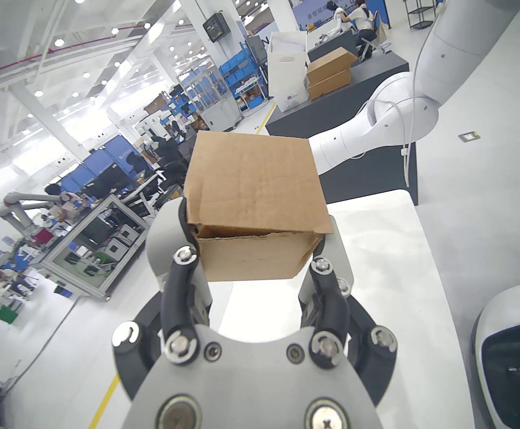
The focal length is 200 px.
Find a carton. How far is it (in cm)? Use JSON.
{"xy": [253, 203], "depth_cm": 10.7}
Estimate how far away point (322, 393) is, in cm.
5.2
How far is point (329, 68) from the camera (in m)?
0.94
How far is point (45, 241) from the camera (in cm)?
229.2
